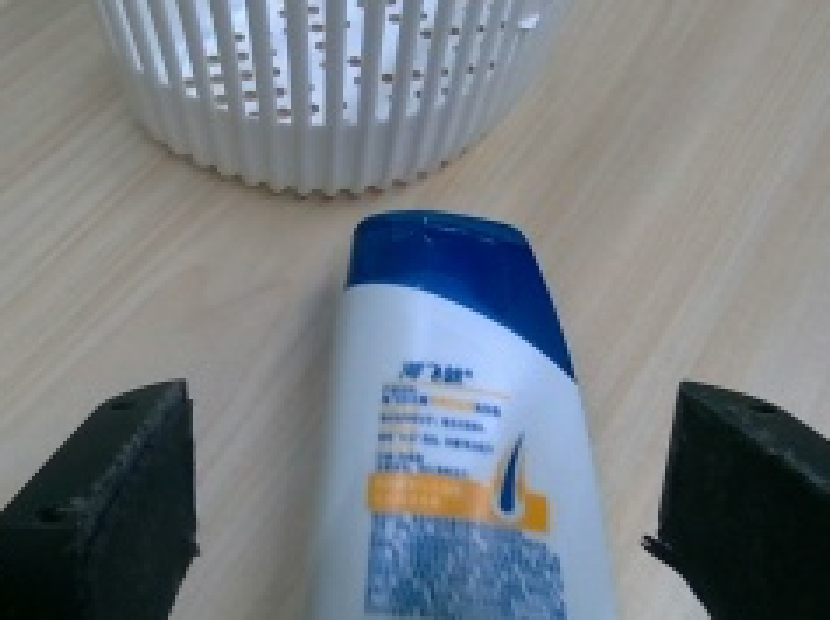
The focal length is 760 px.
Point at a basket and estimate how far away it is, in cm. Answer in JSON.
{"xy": [323, 68], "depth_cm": 16.8}
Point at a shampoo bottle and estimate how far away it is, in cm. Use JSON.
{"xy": [464, 541], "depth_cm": 13.7}
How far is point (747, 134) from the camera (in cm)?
23.1
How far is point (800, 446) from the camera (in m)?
0.081
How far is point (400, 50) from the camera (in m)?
0.164
